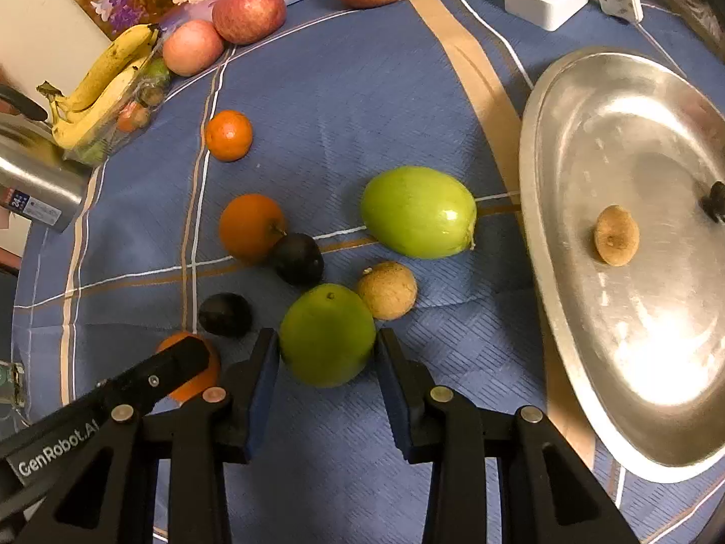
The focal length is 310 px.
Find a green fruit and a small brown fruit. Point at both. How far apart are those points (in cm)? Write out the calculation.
Green fruit: pixel (418, 210), depth ≈ 11.2 cm
Small brown fruit: pixel (388, 288), depth ≈ 12.1 cm
Offset in the image plane ≈ 3.2 cm
Depth offset = 12.1 - 11.2 = 0.9 cm
Total distance = √(offset in the image plane² + depth offset²) = √(3.2² + 0.9²) = 3.3 cm
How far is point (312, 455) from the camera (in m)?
0.129
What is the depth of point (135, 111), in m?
0.278
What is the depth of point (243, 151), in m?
0.198
